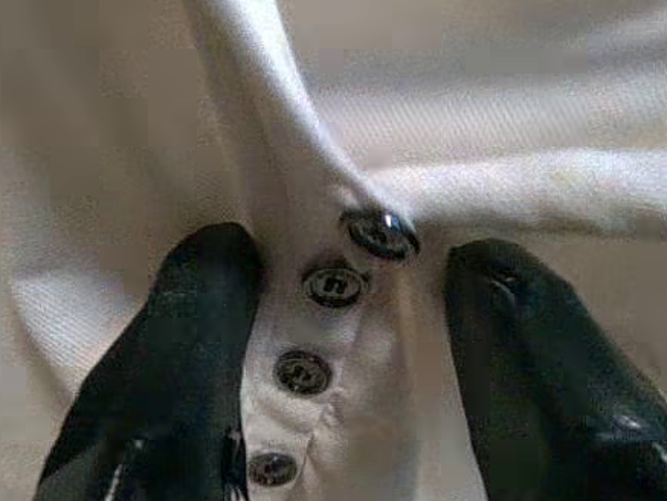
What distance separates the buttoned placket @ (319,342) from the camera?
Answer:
Around 100 mm.
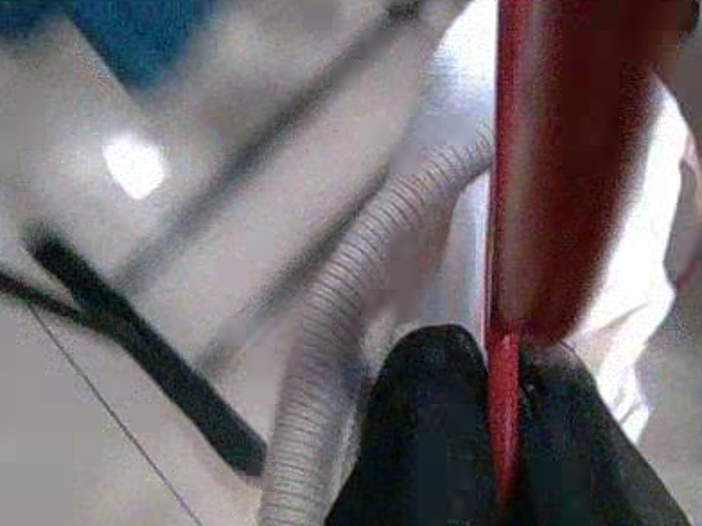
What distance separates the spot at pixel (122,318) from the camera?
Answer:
Around 783 mm.
